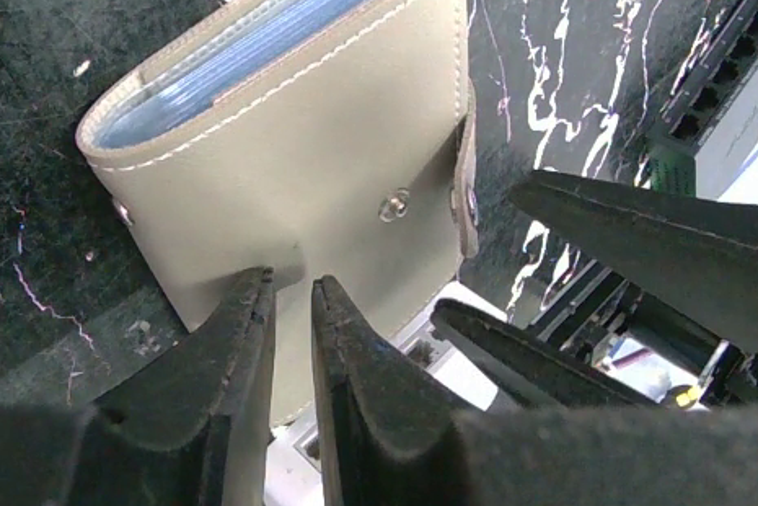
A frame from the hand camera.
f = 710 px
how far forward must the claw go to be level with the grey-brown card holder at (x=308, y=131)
0.010 m
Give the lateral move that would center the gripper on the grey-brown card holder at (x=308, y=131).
right: 0.004 m
